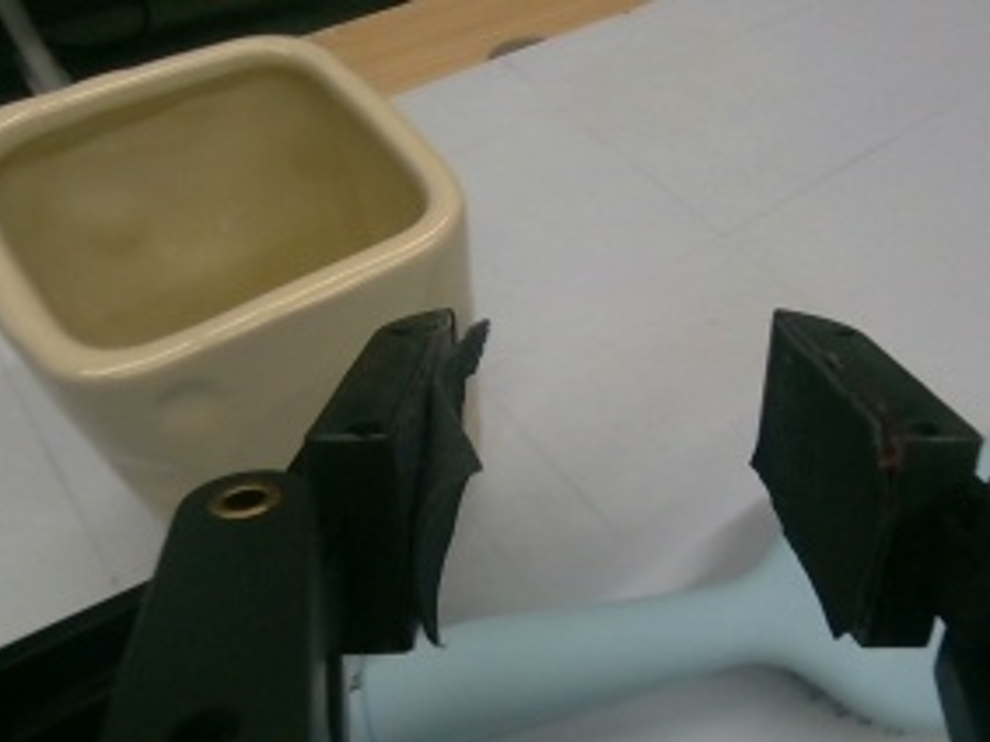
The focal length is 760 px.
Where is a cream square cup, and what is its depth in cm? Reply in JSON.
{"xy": [211, 246], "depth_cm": 19.4}
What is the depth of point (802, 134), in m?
0.344
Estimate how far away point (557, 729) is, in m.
0.196
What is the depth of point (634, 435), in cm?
24.7
